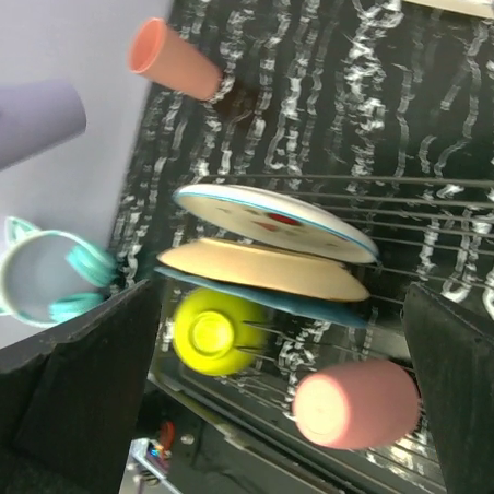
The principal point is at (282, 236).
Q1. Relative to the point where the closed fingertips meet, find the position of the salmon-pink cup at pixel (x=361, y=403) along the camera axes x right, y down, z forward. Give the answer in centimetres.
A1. (6.2, 10.9, 17.7)

